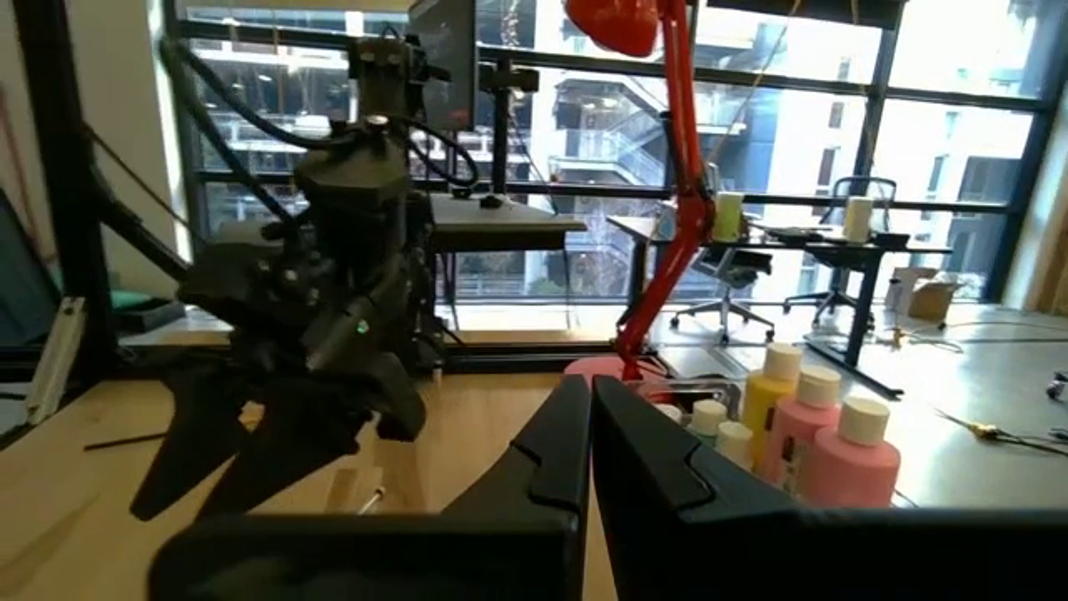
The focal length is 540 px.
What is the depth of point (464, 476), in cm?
52.3
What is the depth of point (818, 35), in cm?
351.8
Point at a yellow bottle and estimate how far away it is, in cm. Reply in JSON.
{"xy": [773, 381], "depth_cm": 42.8}
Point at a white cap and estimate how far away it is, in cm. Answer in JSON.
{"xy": [865, 414], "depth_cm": 32.7}
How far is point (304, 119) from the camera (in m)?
3.306
